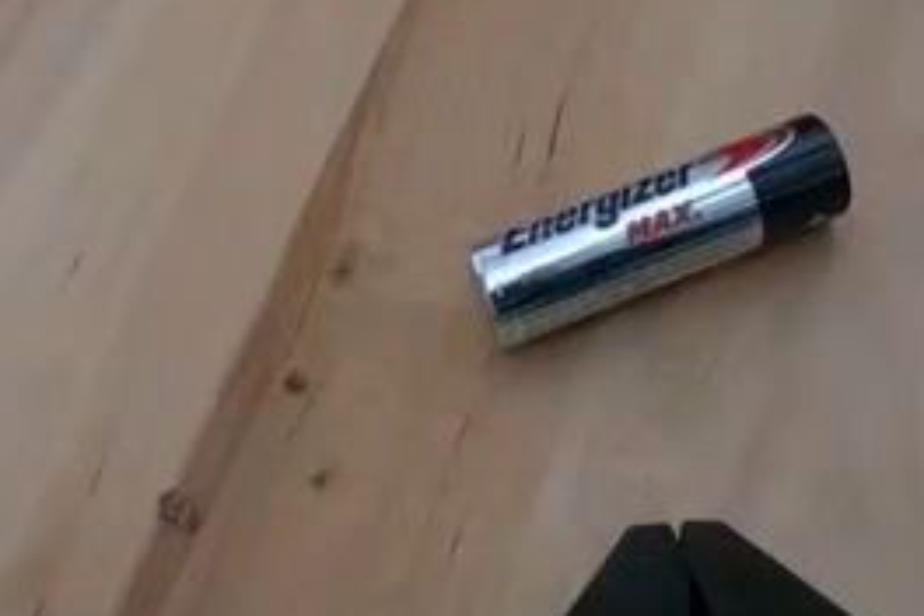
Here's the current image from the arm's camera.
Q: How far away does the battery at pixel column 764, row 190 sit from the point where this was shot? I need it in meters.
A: 0.144 meters
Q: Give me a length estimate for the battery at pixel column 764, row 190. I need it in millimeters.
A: 49 millimeters
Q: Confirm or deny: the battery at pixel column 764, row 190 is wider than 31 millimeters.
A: No
